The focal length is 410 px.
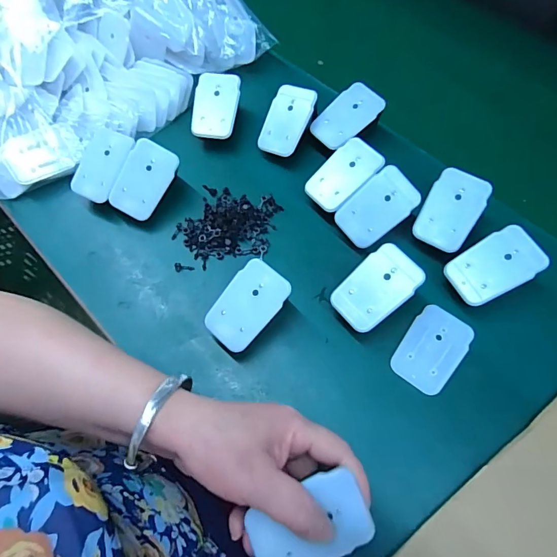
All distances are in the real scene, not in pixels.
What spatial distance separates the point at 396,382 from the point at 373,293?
0.240 feet

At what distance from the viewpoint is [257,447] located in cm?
23.2

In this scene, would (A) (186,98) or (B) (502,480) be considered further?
(A) (186,98)

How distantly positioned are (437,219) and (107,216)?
1.014 ft

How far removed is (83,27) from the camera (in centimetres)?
43.5

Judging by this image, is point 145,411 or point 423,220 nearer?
point 145,411

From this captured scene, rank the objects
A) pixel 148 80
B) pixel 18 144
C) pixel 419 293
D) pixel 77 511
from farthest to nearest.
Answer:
pixel 148 80, pixel 18 144, pixel 419 293, pixel 77 511

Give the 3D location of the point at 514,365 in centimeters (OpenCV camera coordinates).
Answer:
(18.8, 6.9, 32.3)

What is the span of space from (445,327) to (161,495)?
10.82 inches

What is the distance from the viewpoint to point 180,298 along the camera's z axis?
362mm

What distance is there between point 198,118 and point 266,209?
0.395 ft

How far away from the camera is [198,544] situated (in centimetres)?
33.2

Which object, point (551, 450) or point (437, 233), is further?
point (437, 233)

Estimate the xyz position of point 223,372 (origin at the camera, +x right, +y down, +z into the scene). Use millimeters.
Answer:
(-44, 76, 329)

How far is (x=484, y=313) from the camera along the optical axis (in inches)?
13.38

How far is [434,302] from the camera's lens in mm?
348

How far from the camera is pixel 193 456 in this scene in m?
0.231

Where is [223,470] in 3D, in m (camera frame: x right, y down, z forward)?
(-0.031, 0.107, 0.226)

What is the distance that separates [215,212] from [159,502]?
0.254 meters

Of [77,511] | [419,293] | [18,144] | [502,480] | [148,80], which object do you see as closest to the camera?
[77,511]

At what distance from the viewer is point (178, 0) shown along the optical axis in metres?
0.419

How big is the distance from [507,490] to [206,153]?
15.73 inches

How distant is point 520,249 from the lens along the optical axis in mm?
324
